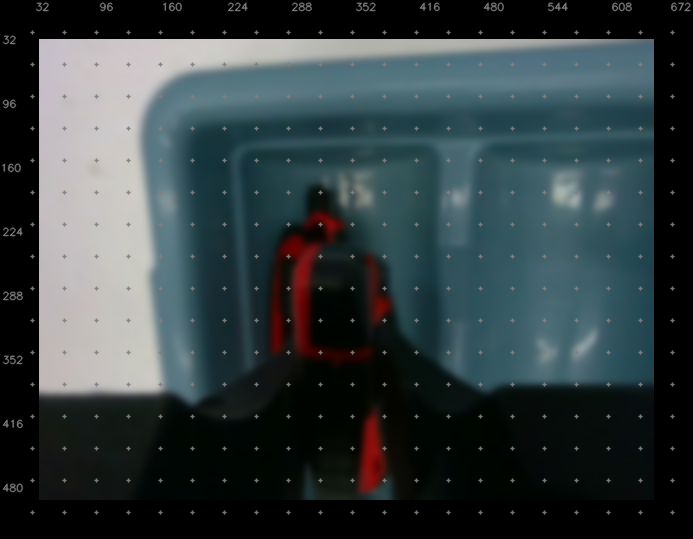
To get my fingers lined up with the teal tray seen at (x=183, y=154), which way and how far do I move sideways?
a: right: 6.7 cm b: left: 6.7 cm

b

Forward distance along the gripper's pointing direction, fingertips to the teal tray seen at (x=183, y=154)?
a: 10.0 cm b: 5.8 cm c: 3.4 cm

b

